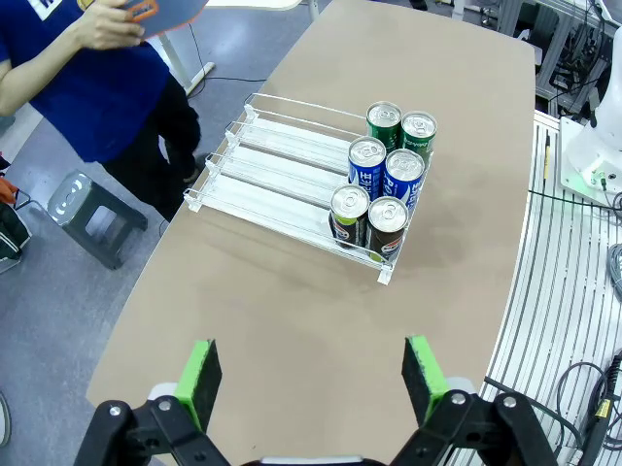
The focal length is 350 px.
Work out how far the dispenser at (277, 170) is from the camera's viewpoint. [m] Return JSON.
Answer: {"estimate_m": 0.626}
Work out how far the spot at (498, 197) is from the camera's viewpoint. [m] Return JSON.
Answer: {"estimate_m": 0.559}
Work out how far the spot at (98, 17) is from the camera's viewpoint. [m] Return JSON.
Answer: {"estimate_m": 0.412}
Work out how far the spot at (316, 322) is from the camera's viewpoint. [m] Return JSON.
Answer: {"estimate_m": 0.514}
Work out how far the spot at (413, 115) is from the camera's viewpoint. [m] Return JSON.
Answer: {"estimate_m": 0.475}
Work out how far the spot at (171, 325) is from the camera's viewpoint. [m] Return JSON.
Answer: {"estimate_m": 0.535}
